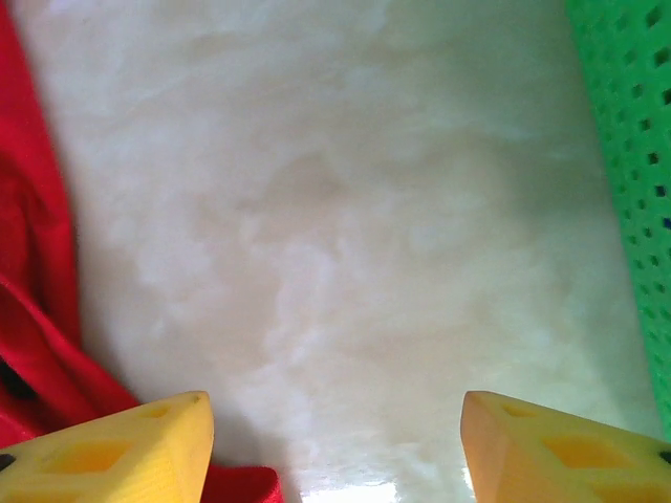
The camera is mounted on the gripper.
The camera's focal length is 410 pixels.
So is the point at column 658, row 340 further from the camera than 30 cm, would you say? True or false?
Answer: False
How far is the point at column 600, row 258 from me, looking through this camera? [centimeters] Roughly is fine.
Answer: The point at column 600, row 258 sits about 14 cm away.
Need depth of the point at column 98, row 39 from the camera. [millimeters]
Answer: Estimated at 142 mm.
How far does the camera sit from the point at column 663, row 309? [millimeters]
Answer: Close to 120 mm.
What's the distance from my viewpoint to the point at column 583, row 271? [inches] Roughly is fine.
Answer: I'd say 5 in.
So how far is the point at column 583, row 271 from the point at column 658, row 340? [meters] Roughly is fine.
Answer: Roughly 0.03 m.
